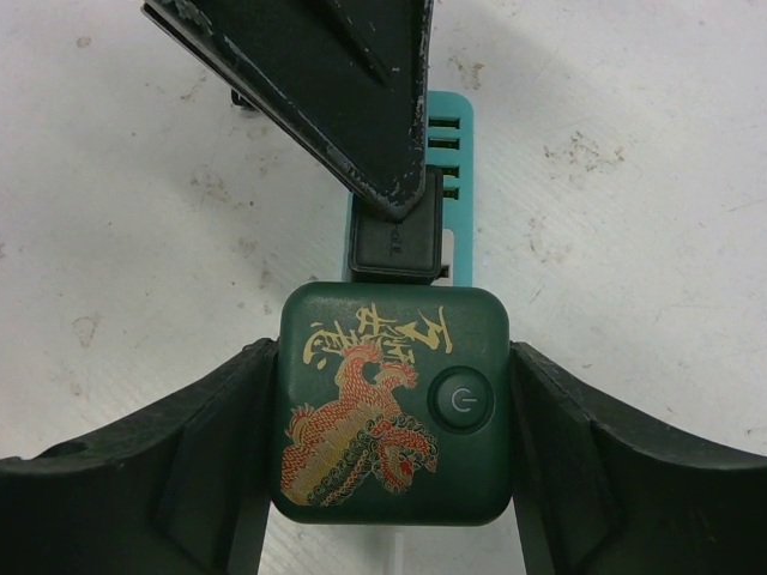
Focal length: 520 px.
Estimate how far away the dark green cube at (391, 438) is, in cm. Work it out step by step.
True span ≈ 5.4 cm
Edges: (390, 522), (393, 285)
Span in pixels = √((393 − 390)² + (522 − 285)²) = 237 px
Distance from the camera = focal length × true span ÷ span in pixels = 520 × 5.4 ÷ 237 = 11.8 cm
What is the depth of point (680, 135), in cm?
24.9
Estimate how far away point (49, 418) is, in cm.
20.3
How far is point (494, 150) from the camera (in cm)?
24.2
